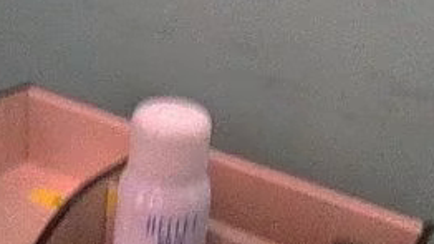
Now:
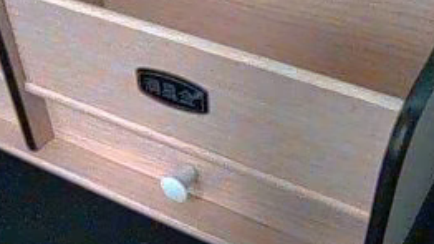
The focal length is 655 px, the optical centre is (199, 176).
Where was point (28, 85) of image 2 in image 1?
out of view
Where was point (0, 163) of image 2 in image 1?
out of view
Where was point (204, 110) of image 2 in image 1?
out of view
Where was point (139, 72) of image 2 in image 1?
out of view
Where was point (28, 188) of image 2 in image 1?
out of view
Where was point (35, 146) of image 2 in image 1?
out of view
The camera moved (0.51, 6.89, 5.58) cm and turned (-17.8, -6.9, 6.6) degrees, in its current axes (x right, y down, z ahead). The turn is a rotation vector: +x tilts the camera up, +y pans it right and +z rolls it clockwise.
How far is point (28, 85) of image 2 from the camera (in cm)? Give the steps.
In image 1: out of view, so can't triangulate
Estimated depth ~ 27.8 cm
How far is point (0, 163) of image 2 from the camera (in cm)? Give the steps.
In image 1: out of view, so can't triangulate
Estimated depth ~ 31.1 cm
